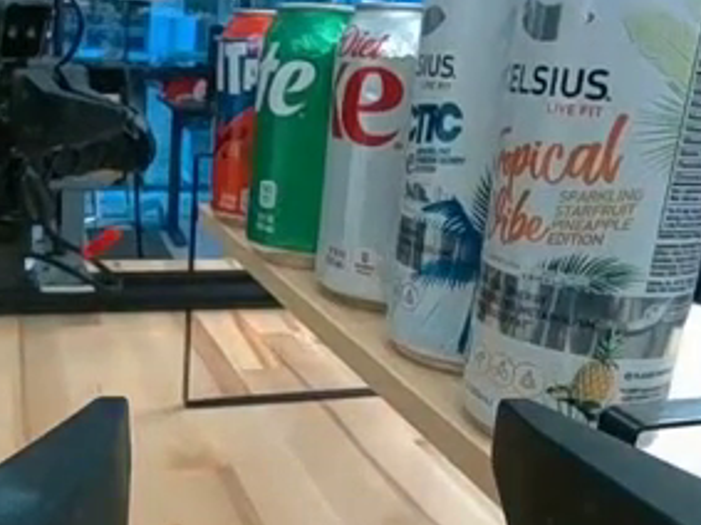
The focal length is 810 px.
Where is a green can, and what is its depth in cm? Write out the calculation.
Position in the image: (308, 26)
Edges: (272, 262), (311, 2)
Apparent span = √((311 - 272)² + (262 - 2)²) = 263 px
True span ≈ 12.8 cm
Distance = focal length · true span / apparent span = 810 · 12.8 / 263 = 39.4 cm
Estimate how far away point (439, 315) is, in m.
0.272
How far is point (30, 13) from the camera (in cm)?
57.2
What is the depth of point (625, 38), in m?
0.202
